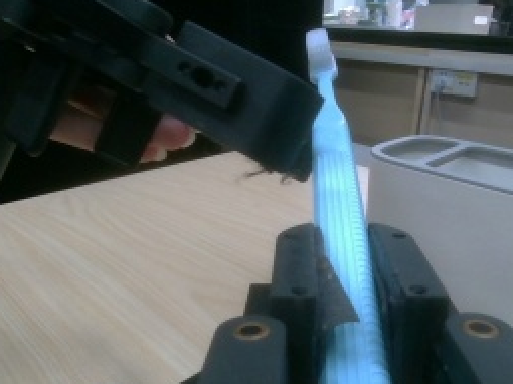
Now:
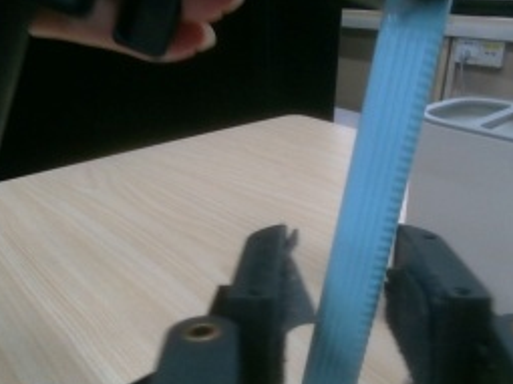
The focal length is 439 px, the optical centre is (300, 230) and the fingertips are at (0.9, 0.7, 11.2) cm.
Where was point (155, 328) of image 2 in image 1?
[126, 354]
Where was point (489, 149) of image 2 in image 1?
[434, 185]
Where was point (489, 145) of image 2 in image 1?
[434, 182]
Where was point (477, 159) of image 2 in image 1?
[424, 195]
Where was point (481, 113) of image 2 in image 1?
[433, 150]
